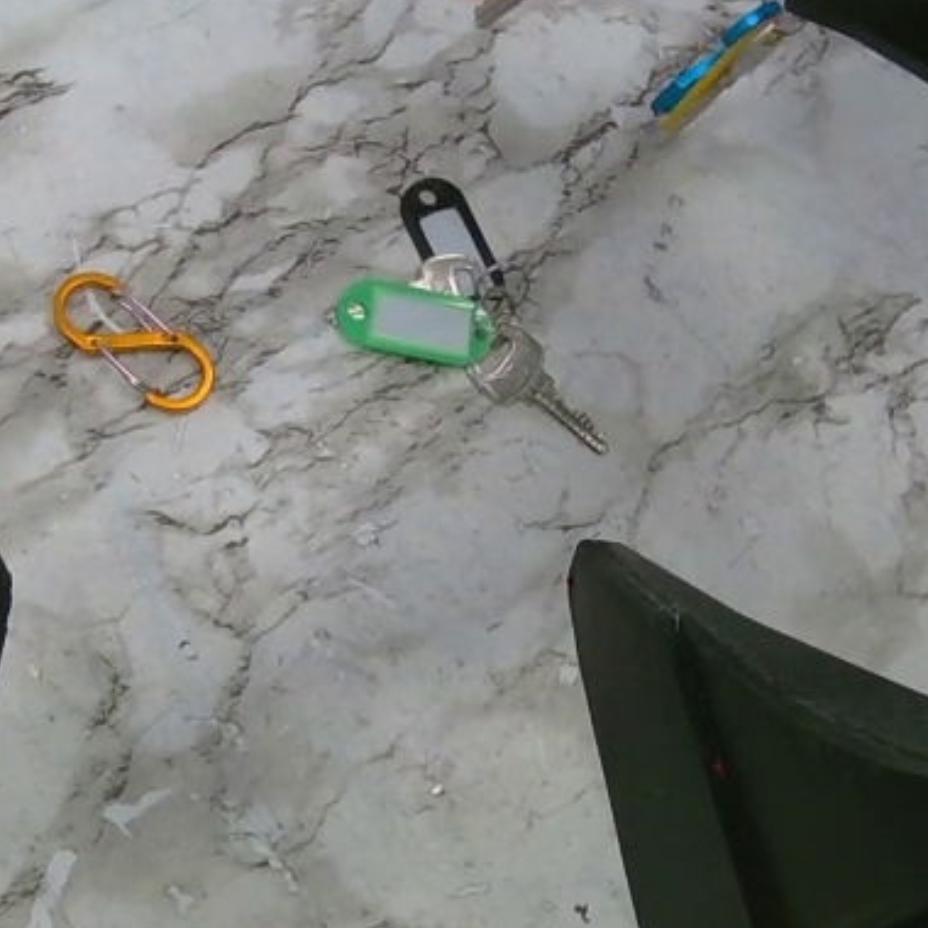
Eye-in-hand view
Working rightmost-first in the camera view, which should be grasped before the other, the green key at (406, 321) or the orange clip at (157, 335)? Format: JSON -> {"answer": "the green key"}
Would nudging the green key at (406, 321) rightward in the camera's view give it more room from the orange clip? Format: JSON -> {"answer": "yes"}
